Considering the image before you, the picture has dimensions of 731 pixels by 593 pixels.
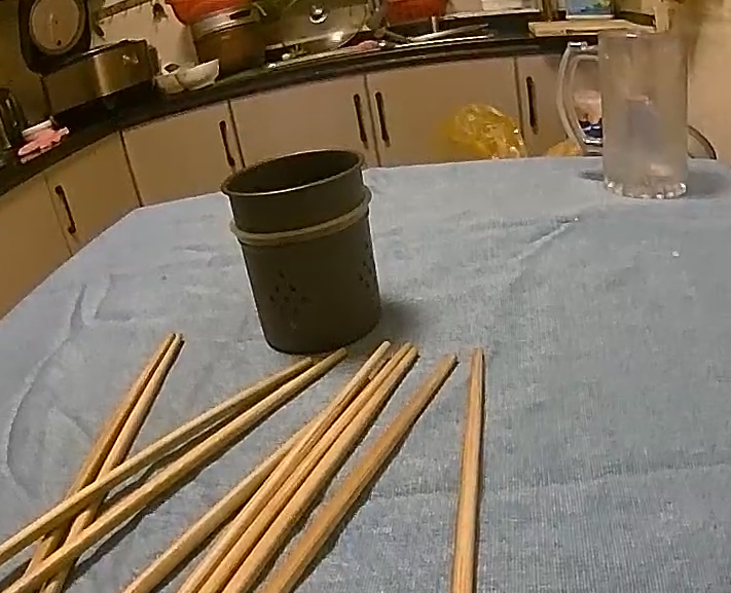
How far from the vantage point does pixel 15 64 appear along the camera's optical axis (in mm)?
1815

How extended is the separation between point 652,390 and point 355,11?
198.9 cm

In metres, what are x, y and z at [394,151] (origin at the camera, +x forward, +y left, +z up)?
(1.580, -0.065, 0.369)

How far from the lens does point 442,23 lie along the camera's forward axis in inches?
73.35

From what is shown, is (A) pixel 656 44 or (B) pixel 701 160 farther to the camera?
(B) pixel 701 160

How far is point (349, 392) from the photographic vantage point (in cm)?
31.0

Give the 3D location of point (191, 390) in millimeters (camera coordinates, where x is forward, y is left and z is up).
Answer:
(350, 100, -50)

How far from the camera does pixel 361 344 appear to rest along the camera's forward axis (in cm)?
35.9

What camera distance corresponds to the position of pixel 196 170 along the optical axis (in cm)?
168.8

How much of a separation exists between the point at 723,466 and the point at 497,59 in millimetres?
1374

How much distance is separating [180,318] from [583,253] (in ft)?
0.94

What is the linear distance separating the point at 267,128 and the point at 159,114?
318mm

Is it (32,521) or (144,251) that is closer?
(32,521)

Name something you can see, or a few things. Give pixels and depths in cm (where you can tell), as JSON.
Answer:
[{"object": "clear glass jug", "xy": [640, 114]}, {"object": "single chopstick", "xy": [465, 571], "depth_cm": 19.5}, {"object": "wooden chopstick", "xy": [303, 498], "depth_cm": 24.5}]

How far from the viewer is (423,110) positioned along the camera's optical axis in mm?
1515

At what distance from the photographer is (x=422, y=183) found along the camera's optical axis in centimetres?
62.4

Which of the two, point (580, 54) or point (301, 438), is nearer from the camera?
point (301, 438)

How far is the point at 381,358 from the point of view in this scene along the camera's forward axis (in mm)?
340
